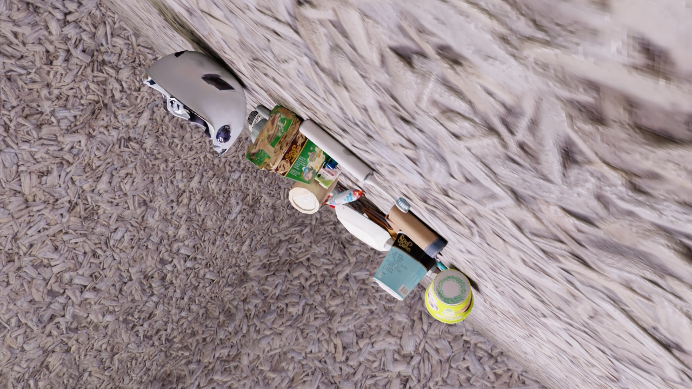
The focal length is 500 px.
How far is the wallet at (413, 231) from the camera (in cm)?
89.4
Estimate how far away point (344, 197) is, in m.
1.111
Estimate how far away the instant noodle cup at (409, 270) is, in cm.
106.8
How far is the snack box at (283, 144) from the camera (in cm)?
93.3
